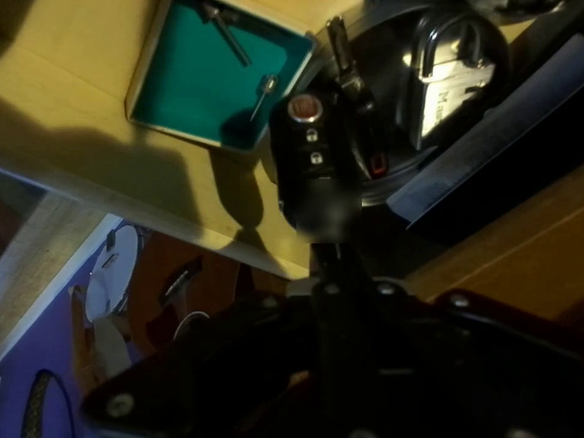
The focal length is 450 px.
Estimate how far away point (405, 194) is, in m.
0.26
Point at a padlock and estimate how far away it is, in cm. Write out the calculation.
Pixel: (448, 81)
Edge pixels: (410, 77), (485, 86)
Size in the image = √((485 − 410)² + (86 − 77)²) = 76 px
Actual size ≈ 4.1 cm
Distance from the camera = focal length × actual size ÷ size in the image = 450 × 4.1 ÷ 76 = 24.3 cm
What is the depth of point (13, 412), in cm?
174.7
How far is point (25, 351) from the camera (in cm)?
191.5
